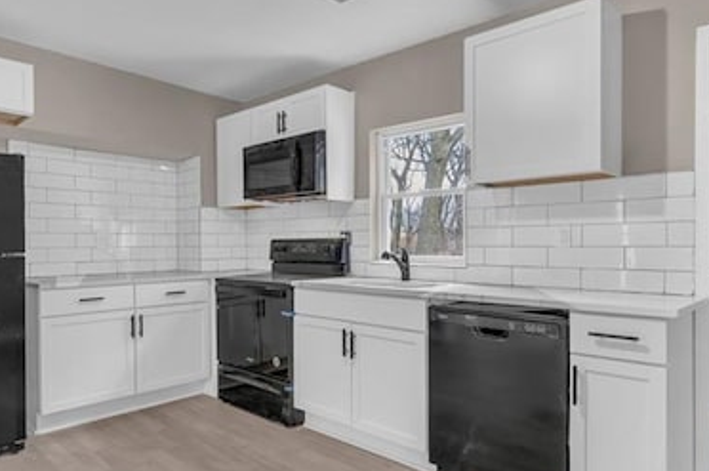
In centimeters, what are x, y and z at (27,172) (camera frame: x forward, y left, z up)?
(328, 227, 44)

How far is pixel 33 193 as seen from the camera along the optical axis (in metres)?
3.34

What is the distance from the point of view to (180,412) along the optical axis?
339cm

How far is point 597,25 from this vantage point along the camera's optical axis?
8.15ft

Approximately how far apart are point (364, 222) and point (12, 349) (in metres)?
2.32

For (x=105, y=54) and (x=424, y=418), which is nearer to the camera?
(x=424, y=418)

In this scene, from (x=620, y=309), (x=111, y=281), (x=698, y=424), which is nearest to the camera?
(x=620, y=309)

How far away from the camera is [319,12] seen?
2910 millimetres

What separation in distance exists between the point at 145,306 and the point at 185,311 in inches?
13.5

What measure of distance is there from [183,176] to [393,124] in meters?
1.88

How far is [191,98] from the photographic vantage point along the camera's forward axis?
408cm

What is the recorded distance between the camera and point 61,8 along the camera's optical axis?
2.58 m

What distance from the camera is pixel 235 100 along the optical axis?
14.6 feet

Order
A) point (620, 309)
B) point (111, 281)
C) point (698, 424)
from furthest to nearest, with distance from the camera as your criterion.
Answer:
point (111, 281) > point (698, 424) > point (620, 309)

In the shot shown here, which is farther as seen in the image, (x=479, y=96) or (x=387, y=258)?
(x=387, y=258)

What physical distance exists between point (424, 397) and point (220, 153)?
2.56 m

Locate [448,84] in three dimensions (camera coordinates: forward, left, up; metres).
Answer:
(3.31, -0.54, 0.92)

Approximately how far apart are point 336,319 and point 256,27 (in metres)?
1.79

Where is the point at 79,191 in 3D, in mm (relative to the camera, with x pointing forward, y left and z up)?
(3624, 2074, 330)

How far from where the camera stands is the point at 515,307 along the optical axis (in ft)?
7.78

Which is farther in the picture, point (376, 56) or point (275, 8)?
point (376, 56)

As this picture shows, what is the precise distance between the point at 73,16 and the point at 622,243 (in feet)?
10.0

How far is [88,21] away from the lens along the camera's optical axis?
276 cm
